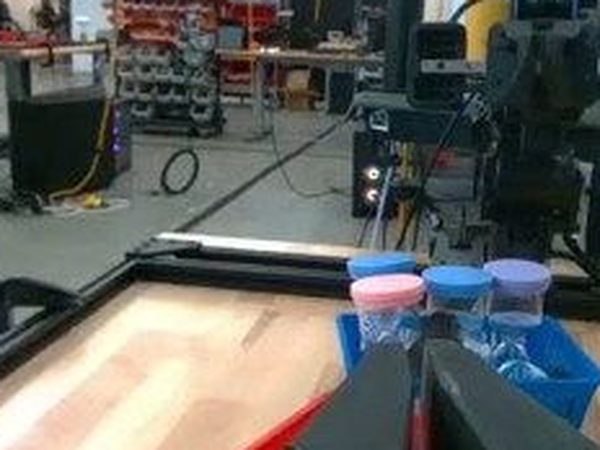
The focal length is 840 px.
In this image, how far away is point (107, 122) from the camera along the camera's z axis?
4.616m

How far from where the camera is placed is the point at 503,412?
81mm

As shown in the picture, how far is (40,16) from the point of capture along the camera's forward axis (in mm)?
5346

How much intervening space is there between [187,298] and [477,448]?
2.307 ft

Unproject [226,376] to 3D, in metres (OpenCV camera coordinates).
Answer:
(-0.053, 0.110, 0.610)

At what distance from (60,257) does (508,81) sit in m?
3.258

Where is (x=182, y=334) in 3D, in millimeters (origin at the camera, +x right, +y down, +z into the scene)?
(-95, 89, 685)

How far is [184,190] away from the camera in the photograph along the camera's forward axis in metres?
4.738

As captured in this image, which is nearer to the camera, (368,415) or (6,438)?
(368,415)

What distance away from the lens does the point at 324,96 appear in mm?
5779

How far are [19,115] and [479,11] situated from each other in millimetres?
3646

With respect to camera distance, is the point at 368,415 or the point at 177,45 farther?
the point at 177,45

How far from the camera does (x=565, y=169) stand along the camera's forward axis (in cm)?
71.3

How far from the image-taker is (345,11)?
539.6cm

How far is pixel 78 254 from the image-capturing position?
3.646 m

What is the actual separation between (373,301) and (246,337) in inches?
8.41

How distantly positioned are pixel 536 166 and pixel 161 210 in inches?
147.28

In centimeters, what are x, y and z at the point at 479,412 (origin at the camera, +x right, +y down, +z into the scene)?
(1.8, 1.8, 8.1)

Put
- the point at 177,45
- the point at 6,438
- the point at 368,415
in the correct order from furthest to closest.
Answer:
the point at 177,45, the point at 6,438, the point at 368,415

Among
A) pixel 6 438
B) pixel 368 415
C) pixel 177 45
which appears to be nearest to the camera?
pixel 368 415

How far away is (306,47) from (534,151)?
4845 mm

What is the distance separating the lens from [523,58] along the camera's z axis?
21.02 inches
